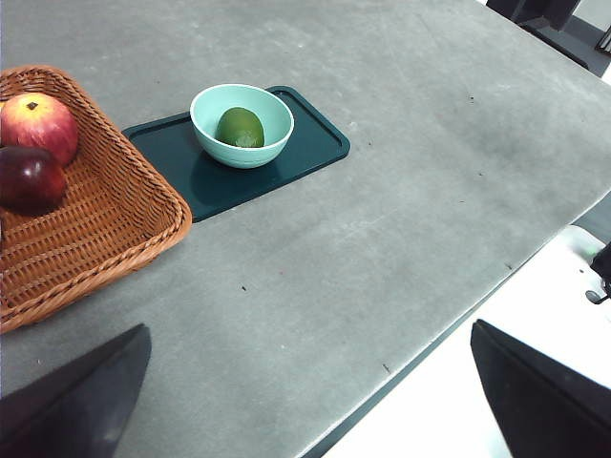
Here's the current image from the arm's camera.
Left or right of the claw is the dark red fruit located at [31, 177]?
left

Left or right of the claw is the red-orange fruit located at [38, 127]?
left

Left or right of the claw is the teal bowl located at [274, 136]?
left

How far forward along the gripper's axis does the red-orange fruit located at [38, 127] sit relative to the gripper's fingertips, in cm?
~31.9 cm

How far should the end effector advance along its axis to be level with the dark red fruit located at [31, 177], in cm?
~27.6 cm

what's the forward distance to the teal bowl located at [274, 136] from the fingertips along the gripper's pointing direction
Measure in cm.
~44.1 cm

